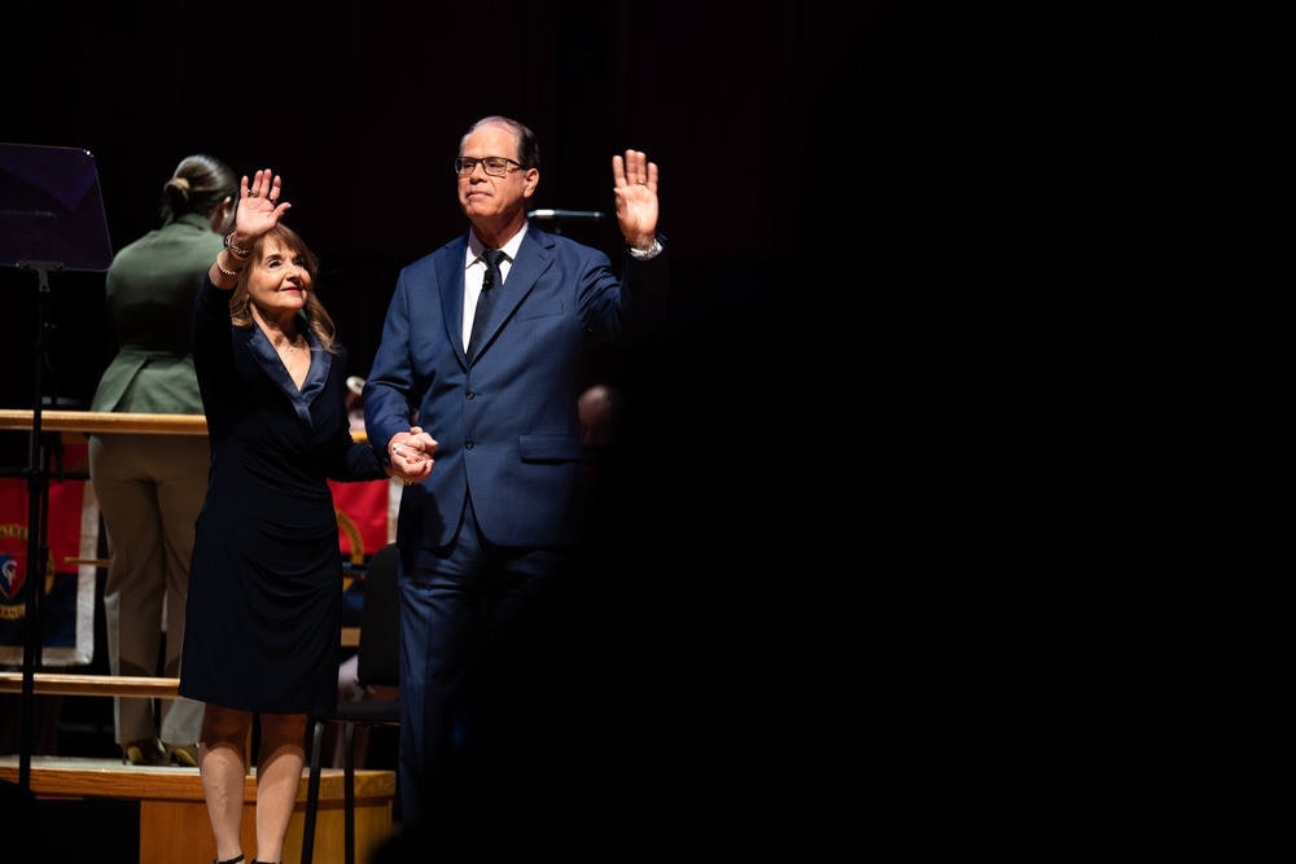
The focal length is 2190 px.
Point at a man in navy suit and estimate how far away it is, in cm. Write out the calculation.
Pixel: (494, 438)
Edges: (421, 832), (530, 132)
Span in pixels = sqrt((530 - 421)**2 + (832 - 132)**2) = 708 px
Real span ~ 159.9 cm
Depth = focal length * real span / span in pixels = 2190 * 159.9 / 708 = 494.6 cm
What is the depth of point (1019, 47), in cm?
256.9
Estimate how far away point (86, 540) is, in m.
6.636
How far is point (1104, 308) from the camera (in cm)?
257.2
